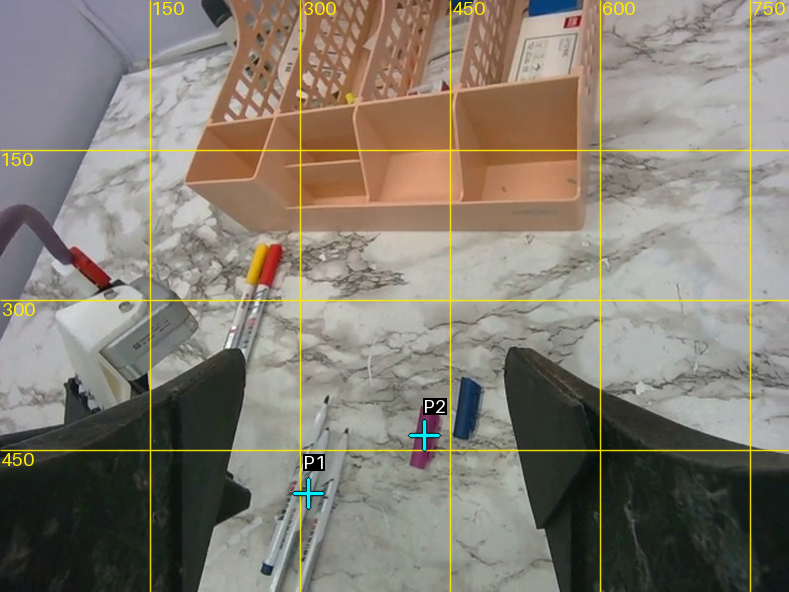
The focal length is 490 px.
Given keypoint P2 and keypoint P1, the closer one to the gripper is keypoint P2.
